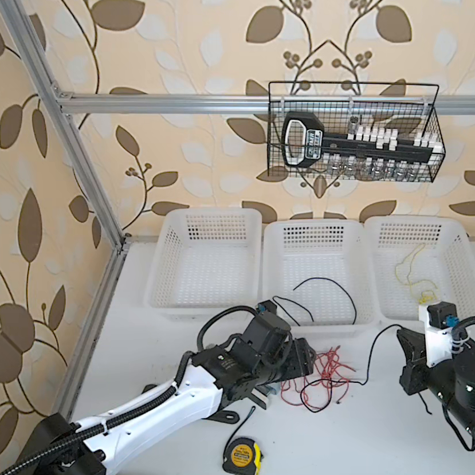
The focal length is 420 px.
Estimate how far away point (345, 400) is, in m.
0.895
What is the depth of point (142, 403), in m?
0.507
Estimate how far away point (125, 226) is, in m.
1.241
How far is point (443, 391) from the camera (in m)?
0.579
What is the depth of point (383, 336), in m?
0.753
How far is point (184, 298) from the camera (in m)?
1.100
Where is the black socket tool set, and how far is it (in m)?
(305, 142), 0.856 m
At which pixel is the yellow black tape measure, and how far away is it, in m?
(243, 457), 0.813 m
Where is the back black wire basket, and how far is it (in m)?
(317, 131), 0.834 m
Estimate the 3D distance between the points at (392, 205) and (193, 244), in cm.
57.2
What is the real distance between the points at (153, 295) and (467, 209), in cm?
86.9
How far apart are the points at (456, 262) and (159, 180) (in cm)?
80.6
